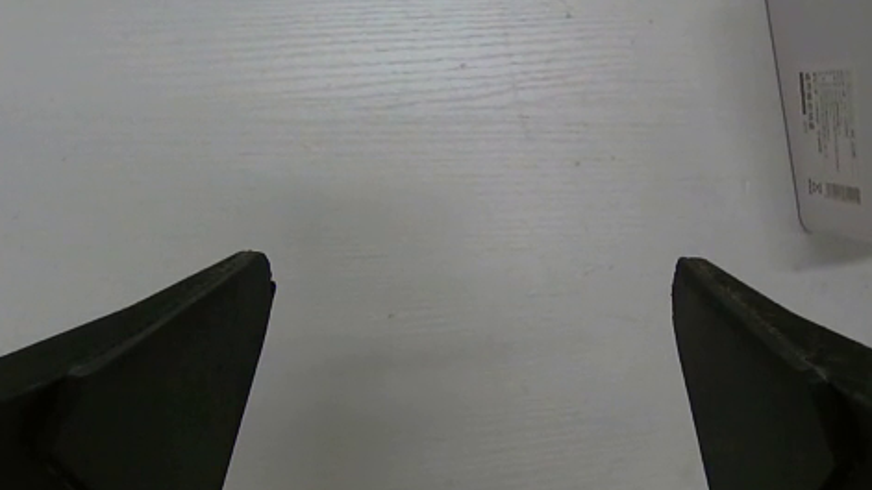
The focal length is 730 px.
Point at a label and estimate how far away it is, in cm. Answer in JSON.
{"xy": [826, 87], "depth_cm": 33.4}
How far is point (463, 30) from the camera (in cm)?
35.3
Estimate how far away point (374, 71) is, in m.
0.346
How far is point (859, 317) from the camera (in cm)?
38.9
